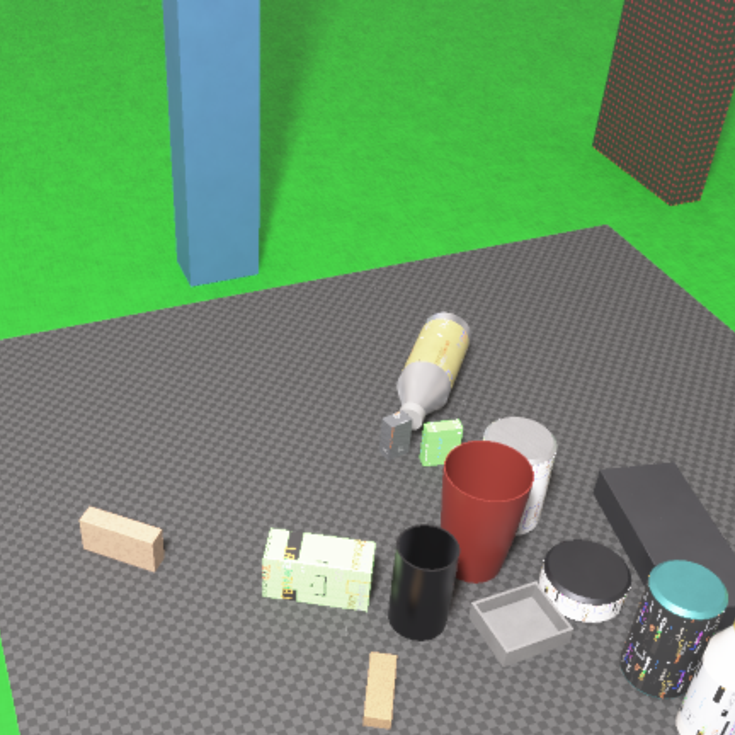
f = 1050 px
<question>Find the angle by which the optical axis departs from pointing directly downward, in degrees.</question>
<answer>Roughly 53°.</answer>
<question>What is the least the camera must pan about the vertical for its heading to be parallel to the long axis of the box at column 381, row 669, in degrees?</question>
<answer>Roughly 2°.</answer>
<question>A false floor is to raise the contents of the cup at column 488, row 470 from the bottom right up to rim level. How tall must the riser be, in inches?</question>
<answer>Roughly 4.8 inches.</answer>
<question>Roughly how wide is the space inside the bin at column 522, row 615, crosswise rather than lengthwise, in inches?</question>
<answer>Roughly 2.3 inches.</answer>
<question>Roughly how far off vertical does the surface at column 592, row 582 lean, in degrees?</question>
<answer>Roughly 90°.</answer>
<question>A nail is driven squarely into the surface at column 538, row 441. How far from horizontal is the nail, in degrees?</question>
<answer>Roughly 90°.</answer>
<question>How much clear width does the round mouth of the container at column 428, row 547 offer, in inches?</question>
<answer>Roughly 2.1 inches.</answer>
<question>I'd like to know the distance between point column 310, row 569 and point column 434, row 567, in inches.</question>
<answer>Roughly 4.8 inches.</answer>
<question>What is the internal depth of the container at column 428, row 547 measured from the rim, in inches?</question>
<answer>Roughly 3.9 inches.</answer>
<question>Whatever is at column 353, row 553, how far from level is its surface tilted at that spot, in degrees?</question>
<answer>Roughly 0°.</answer>
